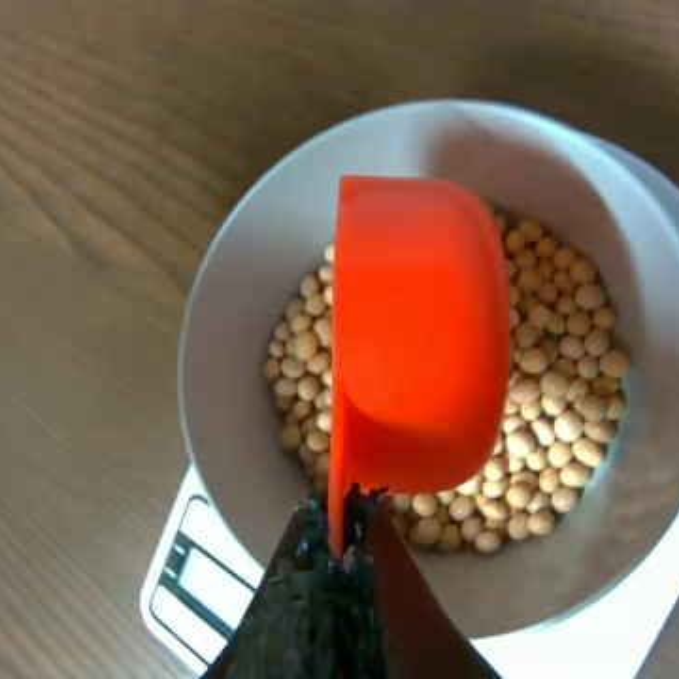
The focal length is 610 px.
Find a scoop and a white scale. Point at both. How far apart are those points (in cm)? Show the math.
Scoop: at (417, 266), depth ≈ 9.6 cm
White scale: at (204, 572), depth ≈ 22.3 cm
Gap across the image ≈ 11.3 cm
Depth gap = 22.3 - 9.6 = 12.7 cm
Total distance = √(gap across the image² + depth gap²) = √(11.3² + 12.7²) = 17.0 cm
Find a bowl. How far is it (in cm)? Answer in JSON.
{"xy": [485, 144], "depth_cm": 14.4}
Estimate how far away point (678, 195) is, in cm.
16.2
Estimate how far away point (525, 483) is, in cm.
15.5
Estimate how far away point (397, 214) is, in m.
0.102
